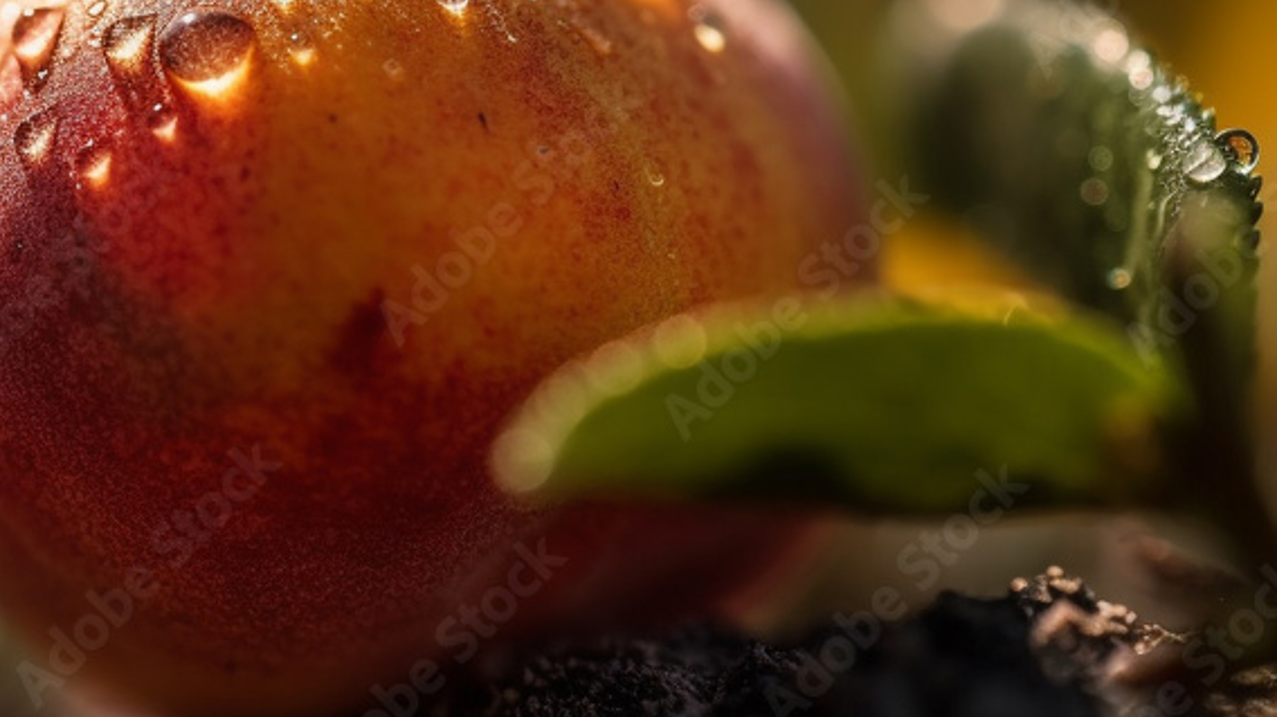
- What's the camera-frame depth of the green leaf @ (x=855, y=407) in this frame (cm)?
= 13.6
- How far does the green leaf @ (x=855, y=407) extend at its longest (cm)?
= 3.5
